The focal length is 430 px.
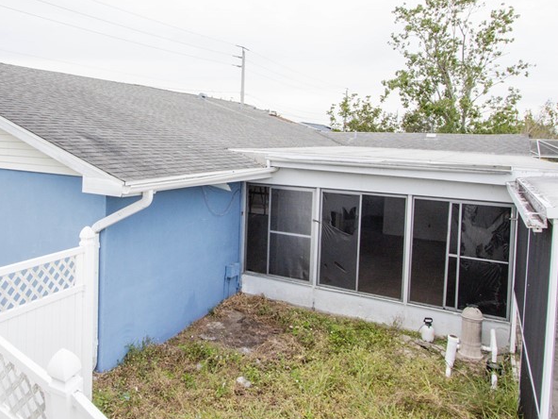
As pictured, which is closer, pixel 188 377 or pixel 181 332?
pixel 188 377

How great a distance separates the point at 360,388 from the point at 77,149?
4499mm

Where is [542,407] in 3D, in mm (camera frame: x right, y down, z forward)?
(1877, 1429, 3852)

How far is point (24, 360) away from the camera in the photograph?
241cm

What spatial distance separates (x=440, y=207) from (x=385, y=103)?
88.2ft

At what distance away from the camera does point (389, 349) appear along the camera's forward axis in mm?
6959

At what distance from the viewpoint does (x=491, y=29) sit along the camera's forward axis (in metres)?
29.1

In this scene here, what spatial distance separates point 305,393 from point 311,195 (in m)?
3.64

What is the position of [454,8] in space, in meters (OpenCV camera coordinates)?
(10.90, -12.93, 29.32)

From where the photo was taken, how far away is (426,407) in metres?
5.41

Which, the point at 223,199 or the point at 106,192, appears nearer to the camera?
the point at 106,192

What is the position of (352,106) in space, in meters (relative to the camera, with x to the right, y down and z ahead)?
(5.32, -8.07, 34.50)

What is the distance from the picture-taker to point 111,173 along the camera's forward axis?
16.0ft

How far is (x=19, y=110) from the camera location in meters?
5.71

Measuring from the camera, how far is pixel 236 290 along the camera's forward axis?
8680 mm

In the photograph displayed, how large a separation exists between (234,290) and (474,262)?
13.3ft

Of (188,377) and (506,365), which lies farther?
(506,365)

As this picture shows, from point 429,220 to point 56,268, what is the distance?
5.78m

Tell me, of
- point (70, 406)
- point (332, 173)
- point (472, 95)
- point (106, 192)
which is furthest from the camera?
point (472, 95)

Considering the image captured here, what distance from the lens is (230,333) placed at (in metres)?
7.05

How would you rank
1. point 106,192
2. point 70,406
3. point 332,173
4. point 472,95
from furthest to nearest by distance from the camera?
1. point 472,95
2. point 332,173
3. point 106,192
4. point 70,406

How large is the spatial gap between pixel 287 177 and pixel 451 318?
340 centimetres

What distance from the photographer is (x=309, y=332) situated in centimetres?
721
